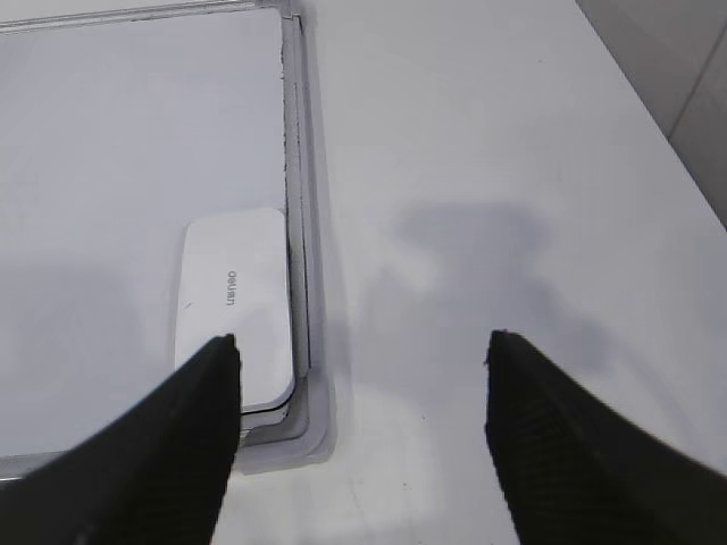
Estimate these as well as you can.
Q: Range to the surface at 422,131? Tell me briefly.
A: The depth of the surface at 422,131 is 0.439 meters.
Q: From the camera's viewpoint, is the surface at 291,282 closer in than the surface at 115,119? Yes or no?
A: Yes
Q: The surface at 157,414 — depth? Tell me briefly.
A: The z-distance from the camera to the surface at 157,414 is 0.085 meters.
